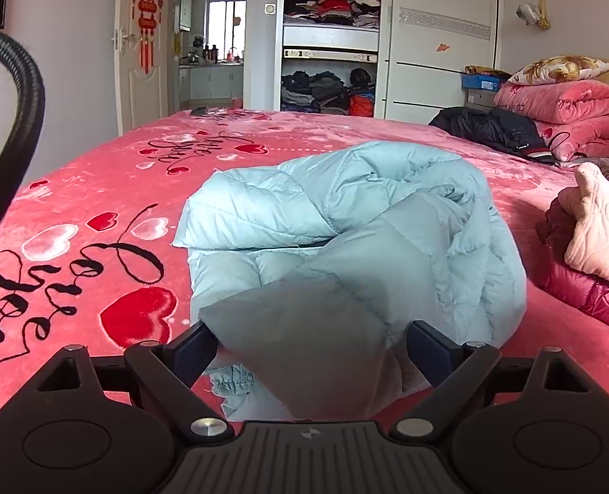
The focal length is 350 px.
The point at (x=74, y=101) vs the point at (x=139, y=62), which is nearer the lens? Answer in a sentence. Of the point at (x=139, y=62) and the point at (x=74, y=101), the one nearer the lens is the point at (x=74, y=101).
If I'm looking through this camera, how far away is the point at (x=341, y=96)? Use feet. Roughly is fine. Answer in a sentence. The distance from the camera to the point at (x=341, y=96) is 8 feet.
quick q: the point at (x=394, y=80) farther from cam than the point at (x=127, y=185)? Yes.
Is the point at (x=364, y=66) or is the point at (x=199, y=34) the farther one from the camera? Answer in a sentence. Of the point at (x=364, y=66) and the point at (x=199, y=34), the camera is farther from the point at (x=199, y=34).
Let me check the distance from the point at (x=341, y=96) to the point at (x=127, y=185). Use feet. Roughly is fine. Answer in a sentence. A straight line from the point at (x=341, y=96) to the point at (x=127, y=185) would be 7 feet long.
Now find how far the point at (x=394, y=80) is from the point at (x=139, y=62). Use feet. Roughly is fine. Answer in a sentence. The vector from the point at (x=139, y=62) to the point at (x=394, y=80) has a length of 6 feet.
